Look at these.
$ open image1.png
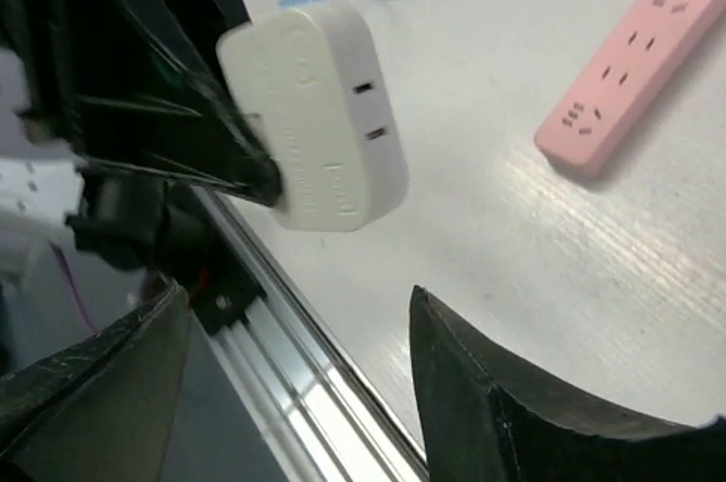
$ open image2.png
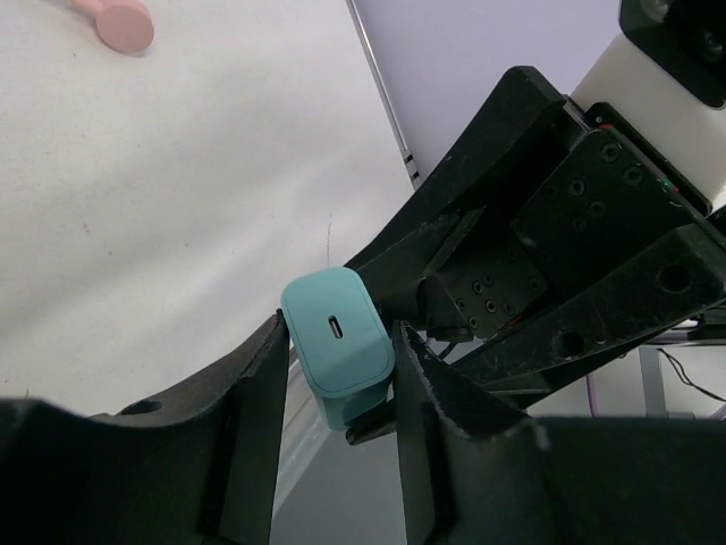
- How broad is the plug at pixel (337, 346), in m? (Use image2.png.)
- Probably around 0.027 meters.
